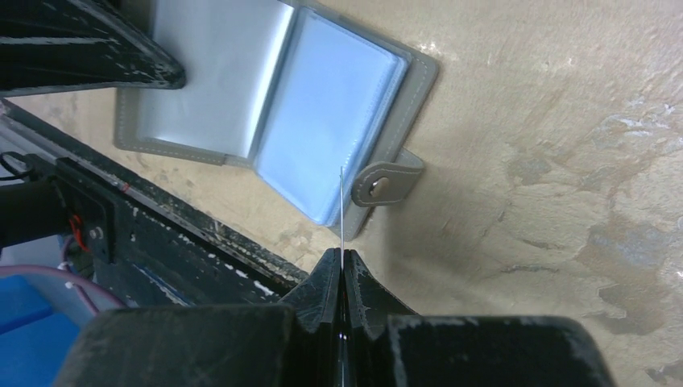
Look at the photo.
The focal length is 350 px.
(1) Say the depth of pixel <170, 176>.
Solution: 28.9 centimetres
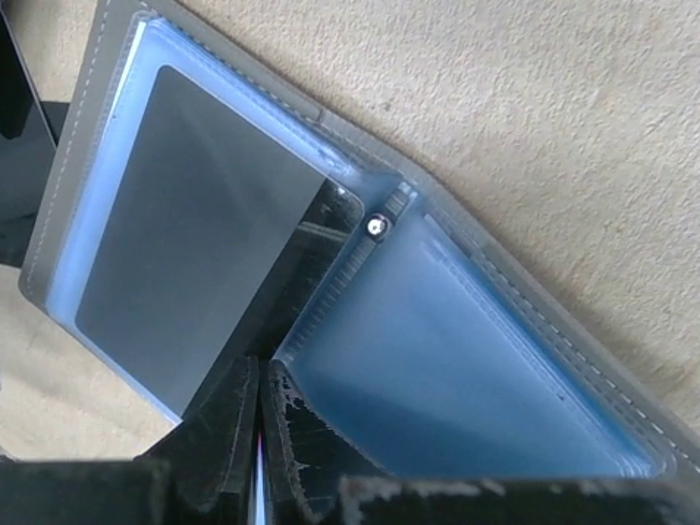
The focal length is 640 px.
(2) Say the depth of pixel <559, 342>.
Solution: 12.7 centimetres
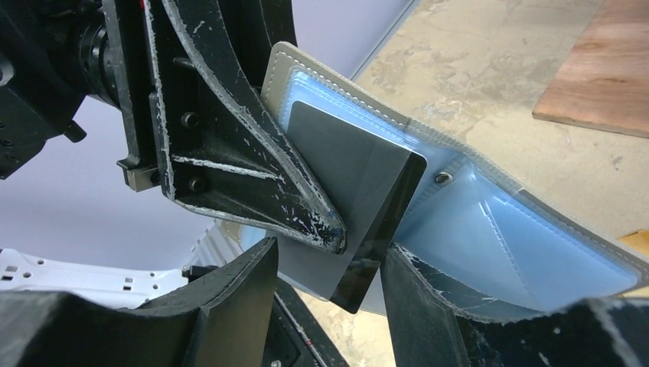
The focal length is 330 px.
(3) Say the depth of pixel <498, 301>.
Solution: 11.3 centimetres
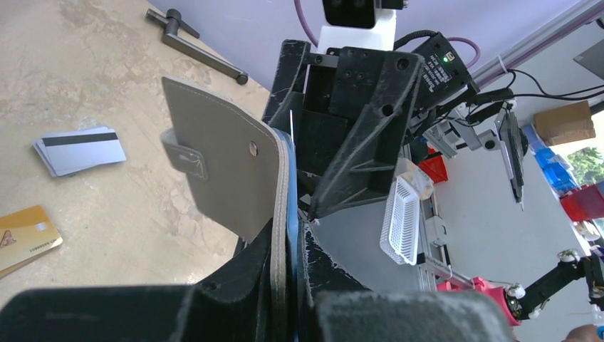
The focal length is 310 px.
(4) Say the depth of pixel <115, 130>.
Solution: 47.3 centimetres
